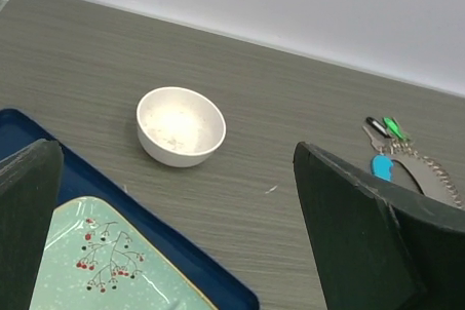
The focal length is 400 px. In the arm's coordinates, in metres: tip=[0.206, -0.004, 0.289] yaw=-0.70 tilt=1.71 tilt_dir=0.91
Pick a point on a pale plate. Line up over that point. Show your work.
Pale plate: at (107, 289)
Spot straight below the gripper: below the picture
Error right in the picture ≈ 0.001 m
Error up in the picture ≈ 0.057 m
Picture right, in the arm's axes = (cos(yaw), sin(yaw)) = (cos(-0.70), sin(-0.70)) = (0.765, -0.644)
Picture up, in the arm's axes = (-sin(yaw), cos(yaw)) = (0.644, 0.765)
Move = error right × picture right + error up × picture up = 0.001 × (0.765, -0.644) + 0.057 × (0.644, 0.765) = (0.037, 0.043) m
New position = tip + move = (0.206, -0.004) + (0.037, 0.043) = (0.243, 0.039) m
Length of the move = √(0.037² + 0.043²) = 0.057 m
Lined up already (within 0.02 m)? 0.057 ≥ 0.02, so no
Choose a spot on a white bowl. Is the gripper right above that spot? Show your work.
White bowl: at (182, 128)
Spot straight below the gripper: below the picture
Error right in the picture ≈ 0.069 m
Error up in the picture ≈ 0.263 m
Picture right, in the arm's axes = (cos(yaw), sin(yaw)) = (cos(-0.70), sin(-0.70)) = (0.765, -0.644)
Picture up, in the arm's axes = (-sin(yaw), cos(yaw)) = (0.644, 0.765)
Move = error right × picture right + error up × picture up = 0.069 × (0.765, -0.644) + 0.263 × (0.644, 0.765) = (0.222, 0.157) m
New position = tip + move = (0.206, -0.004) + (0.222, 0.157) = (0.428, 0.153) m
Length of the move = √(0.222² + 0.157²) = 0.272 m
Lined up (within 0.02 m)? 0.272 ≥ 0.02, so no
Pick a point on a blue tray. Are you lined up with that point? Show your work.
Blue tray: at (8, 130)
Spot straight below the gripper: below the picture
Error right in the picture ≈ -0.135 m
Error up in the picture ≈ 0.227 m
Picture right, in the arm's axes = (cos(yaw), sin(yaw)) = (cos(-0.70), sin(-0.70)) = (0.765, -0.644)
Picture up, in the arm's axes = (-sin(yaw), cos(yaw)) = (0.644, 0.765)
Move = error right × picture right + error up × picture up = -0.135 × (0.765, -0.644) + 0.227 × (0.644, 0.765) = (0.043, 0.261) m
New position = tip + move = (0.206, -0.004) + (0.043, 0.261) = (0.249, 0.257) m
Length of the move = √(0.043² + 0.261²) = 0.265 m
Lined up (within 0.02 m)? 0.265 ≥ 0.02, so no
